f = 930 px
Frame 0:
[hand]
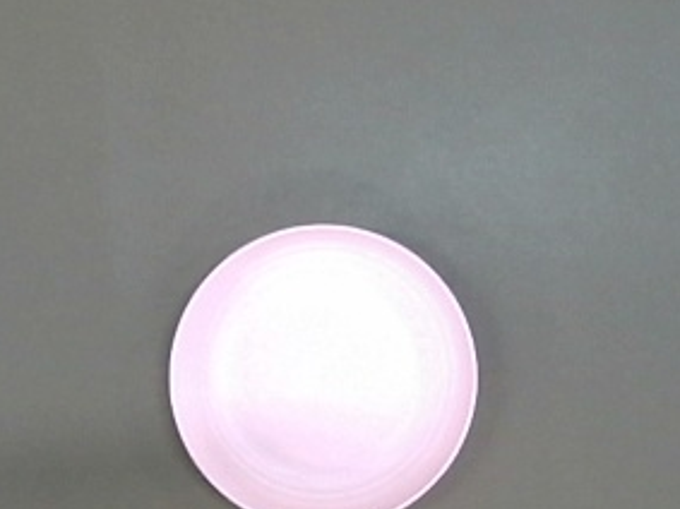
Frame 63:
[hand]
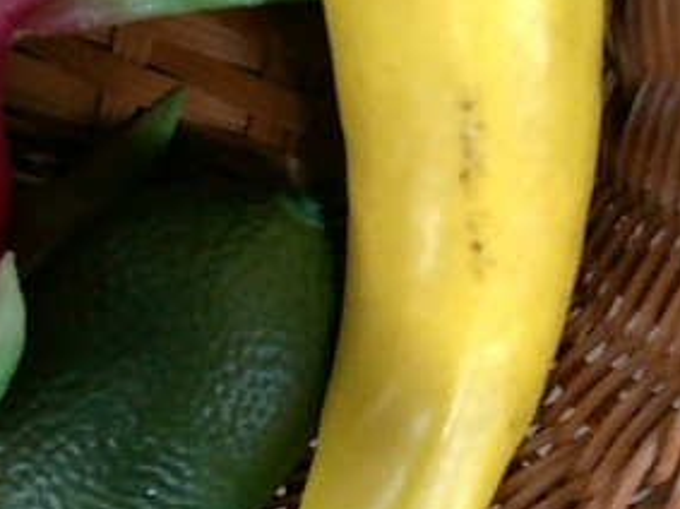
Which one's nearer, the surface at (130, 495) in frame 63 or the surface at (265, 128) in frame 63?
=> the surface at (130, 495) in frame 63
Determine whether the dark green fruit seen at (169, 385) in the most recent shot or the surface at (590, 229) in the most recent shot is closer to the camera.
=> the dark green fruit seen at (169, 385) in the most recent shot
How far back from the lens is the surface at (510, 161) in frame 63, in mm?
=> ~141 mm
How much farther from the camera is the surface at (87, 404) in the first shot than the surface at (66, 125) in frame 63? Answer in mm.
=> 411 mm
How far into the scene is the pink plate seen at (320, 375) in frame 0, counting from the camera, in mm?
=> ~609 mm
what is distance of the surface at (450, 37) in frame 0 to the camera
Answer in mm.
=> ~624 mm
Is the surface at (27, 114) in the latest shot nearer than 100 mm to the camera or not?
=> nope
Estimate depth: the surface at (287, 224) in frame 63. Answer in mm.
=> ~168 mm
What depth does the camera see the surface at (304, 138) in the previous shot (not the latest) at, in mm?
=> ~620 mm
